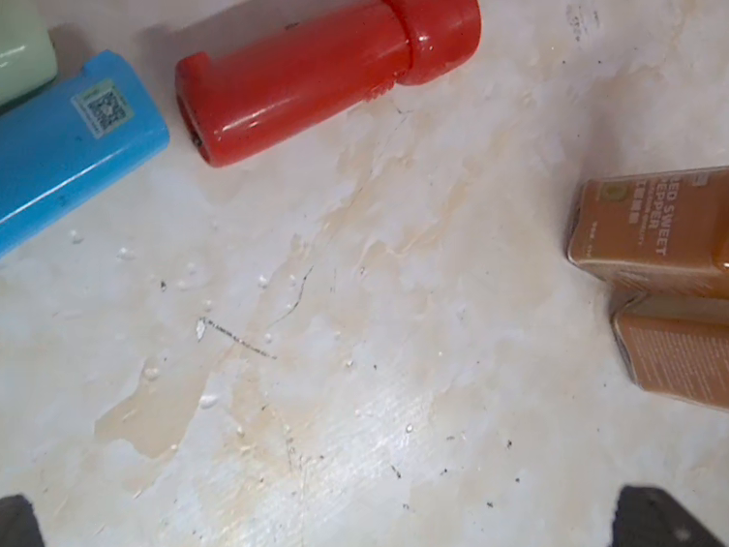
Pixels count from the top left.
When the surface at (106, 359) and the surface at (366, 167) are compared by distance to the camera, the closer is the surface at (106, 359).
When the surface at (528, 290) and the surface at (692, 446) are compared by distance to the camera, the closer is the surface at (528, 290).
Along the camera's viewing axis, the surface at (584, 26) is 33.7 cm out.
The z-distance from the camera to the surface at (450, 251) is 30.2 cm.
Straight-line distance, the surface at (437, 134) to the surface at (584, 26): 11.1 cm.
The surface at (437, 134) appears at a camera distance of 29.7 cm.
The surface at (366, 167) lies at a distance from the surface at (450, 251) of about 5.5 cm.
